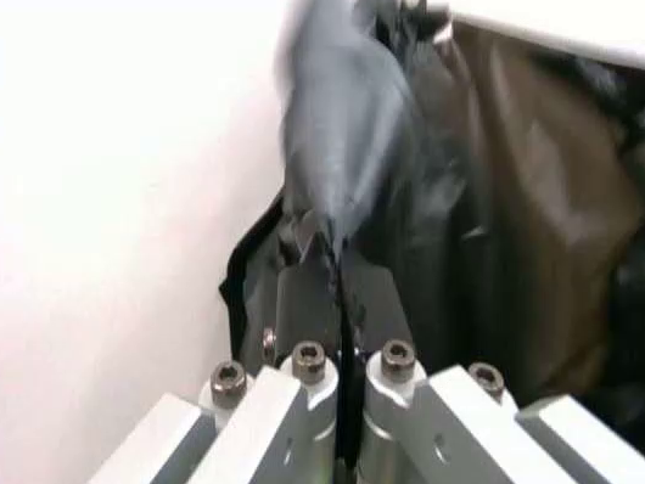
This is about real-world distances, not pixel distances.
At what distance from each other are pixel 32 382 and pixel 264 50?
0.239m

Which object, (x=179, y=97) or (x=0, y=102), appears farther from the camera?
(x=179, y=97)

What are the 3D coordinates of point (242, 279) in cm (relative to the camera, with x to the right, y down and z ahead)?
(-6.3, 2.2, 30.6)

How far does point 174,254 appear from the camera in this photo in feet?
0.918

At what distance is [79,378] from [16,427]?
0.042 meters

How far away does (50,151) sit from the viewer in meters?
0.235

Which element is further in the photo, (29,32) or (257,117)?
(257,117)

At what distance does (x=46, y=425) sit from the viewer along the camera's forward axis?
24.6cm

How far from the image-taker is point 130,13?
0.824 feet

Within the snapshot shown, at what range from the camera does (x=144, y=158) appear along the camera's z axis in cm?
26.3

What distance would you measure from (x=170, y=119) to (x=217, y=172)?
42 mm

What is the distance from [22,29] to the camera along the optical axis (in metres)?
0.222

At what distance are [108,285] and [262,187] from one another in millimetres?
124

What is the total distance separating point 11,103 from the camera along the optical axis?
222 mm

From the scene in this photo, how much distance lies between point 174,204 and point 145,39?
0.085 metres

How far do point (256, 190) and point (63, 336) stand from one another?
0.155 meters

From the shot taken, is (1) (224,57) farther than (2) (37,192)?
Yes

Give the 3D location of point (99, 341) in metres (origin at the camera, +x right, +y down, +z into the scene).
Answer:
(-0.154, 0.051, 0.259)

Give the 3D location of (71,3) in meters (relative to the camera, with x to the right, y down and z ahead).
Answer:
(-0.156, -0.111, 0.233)

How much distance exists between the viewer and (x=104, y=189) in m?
0.252

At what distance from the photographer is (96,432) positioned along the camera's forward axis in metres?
0.263
